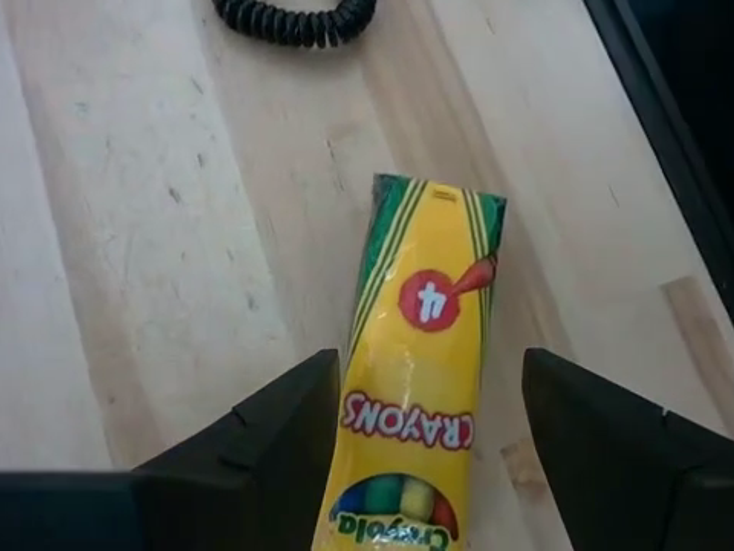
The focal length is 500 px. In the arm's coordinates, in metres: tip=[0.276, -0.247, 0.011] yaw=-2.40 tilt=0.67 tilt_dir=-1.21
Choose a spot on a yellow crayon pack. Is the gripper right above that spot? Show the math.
Yellow crayon pack: pixel (418, 368)
Where the gripper would land: (431, 368)
Offset right in the image ≈ -0.003 m
Offset up in the image ≈ 0.000 m
Image right, in the arm's axes = (cos(yaw), sin(yaw)) = (cos(-2.40), sin(-2.40)) = (-0.737, -0.675)
Image up, in the arm's axes = (-sin(yaw), cos(yaw)) = (0.675, -0.737)
Move = offset right × image right + offset up × image up = -0.003 × (-0.737, -0.675) + 0.000 × (0.675, -0.737) = (0.002, 0.002) m
Target = tip + move = (0.276, -0.247) + (0.002, 0.002) = (0.278, -0.245) m
Distance to move = √(0.002² + 0.002²) = 0.003 m
Lined up (within 0.02 m)? 0.003 < 0.02, so yes
